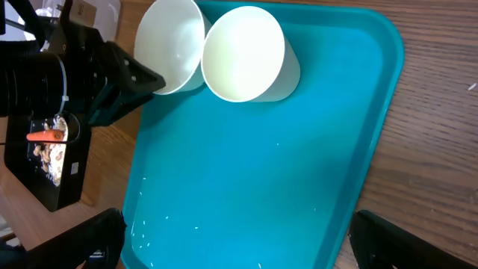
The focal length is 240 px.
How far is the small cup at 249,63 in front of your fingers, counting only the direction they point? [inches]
Roughly 5.0 inches ahead of the tips.

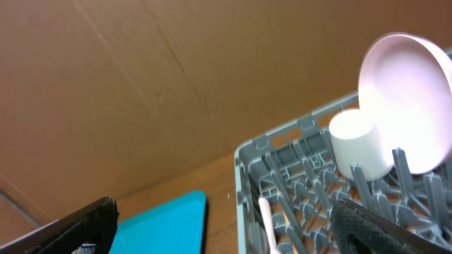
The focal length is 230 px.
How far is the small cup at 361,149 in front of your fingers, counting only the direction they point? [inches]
Roughly 7.5 inches ahead of the tips.

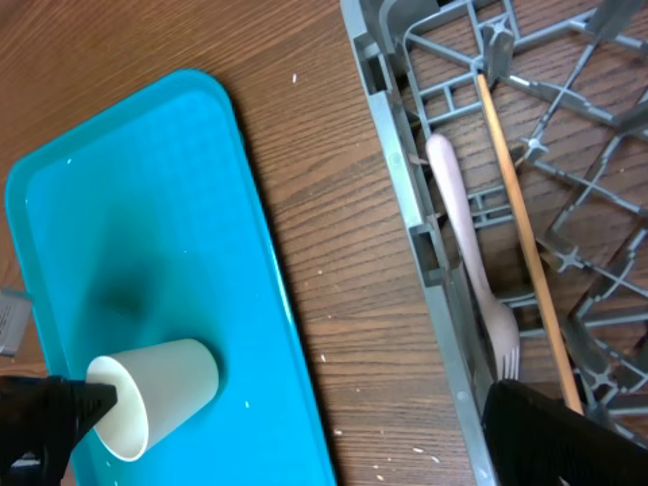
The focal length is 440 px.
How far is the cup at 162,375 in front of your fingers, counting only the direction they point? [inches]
Roughly 7.1 inches ahead of the tips.

